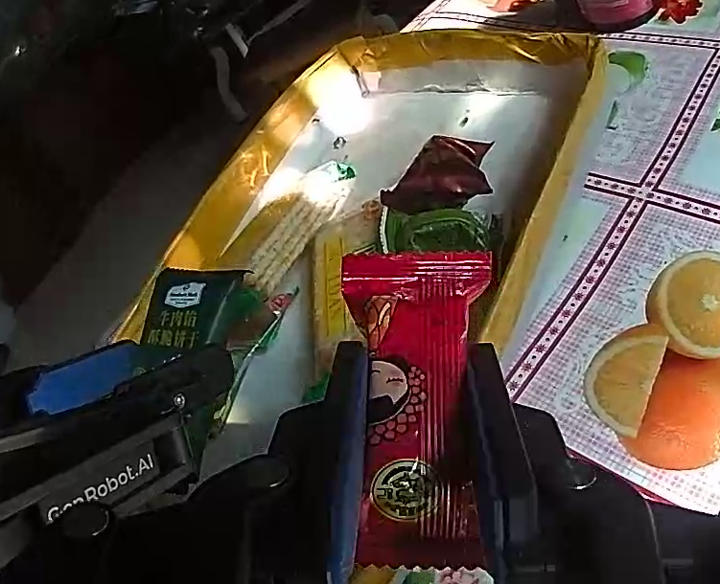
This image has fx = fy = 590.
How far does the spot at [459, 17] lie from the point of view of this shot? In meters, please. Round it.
about 0.42 meters
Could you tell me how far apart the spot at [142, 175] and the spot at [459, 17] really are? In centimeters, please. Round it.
about 254 centimeters
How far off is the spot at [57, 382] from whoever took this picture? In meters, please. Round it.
about 0.20 meters
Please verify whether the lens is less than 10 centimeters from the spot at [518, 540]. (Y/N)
Y
